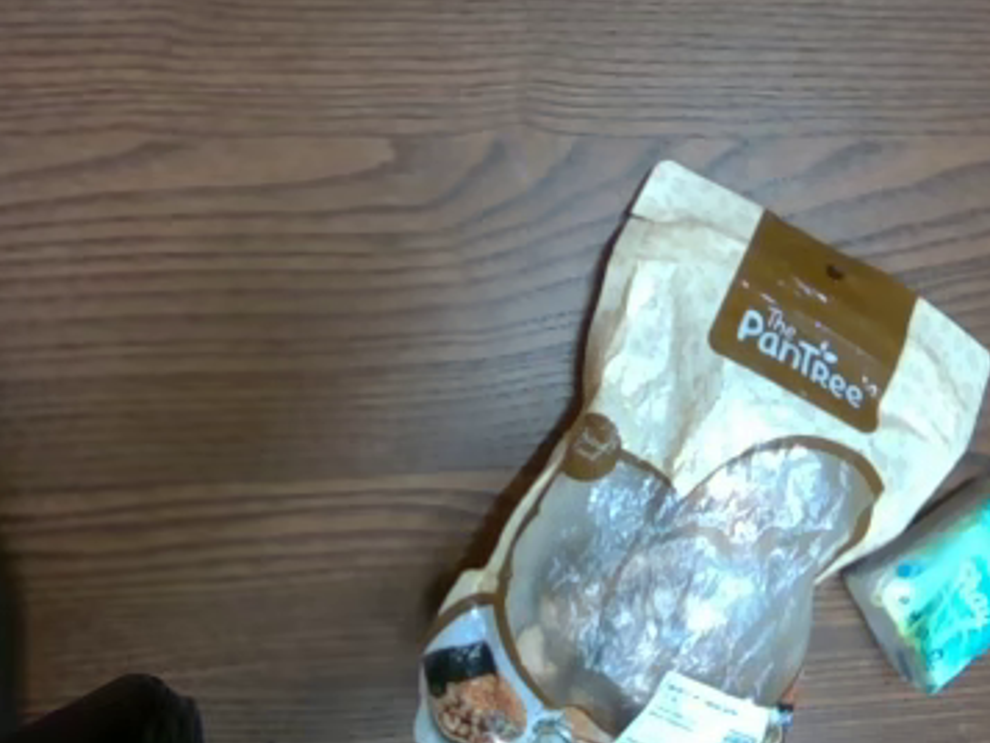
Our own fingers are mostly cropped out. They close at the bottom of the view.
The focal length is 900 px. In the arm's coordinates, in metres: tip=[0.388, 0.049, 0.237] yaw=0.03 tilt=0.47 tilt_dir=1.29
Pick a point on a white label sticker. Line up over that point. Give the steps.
White label sticker: at (697, 727)
Spot straight below the gripper: (517, 505)
Gap right in the image ≈ 0.061 m
Gap up in the image ≈ -0.074 m
Image right, in the arm's axes = (cos(yaw), sin(yaw)) = (cos(0.03), sin(0.03)) = (1.000, 0.030)
Image up, in the arm's axes = (-sin(yaw), cos(yaw)) = (-0.030, 1.000)
Move = gap right * image right + gap up * image up = 0.061 * (1.000, 0.030) + (-0.074) * (-0.030, 1.000) = (0.063, -0.072) m
New position = tip + move = (0.388, 0.049) + (0.063, -0.072) = (0.451, -0.023) m
Distance to move = sqrt(0.063^2 + (-0.072)^2) = 0.096 m
Lined up before moving (within 0.02 m)? 0.096 >= 0.02, so no
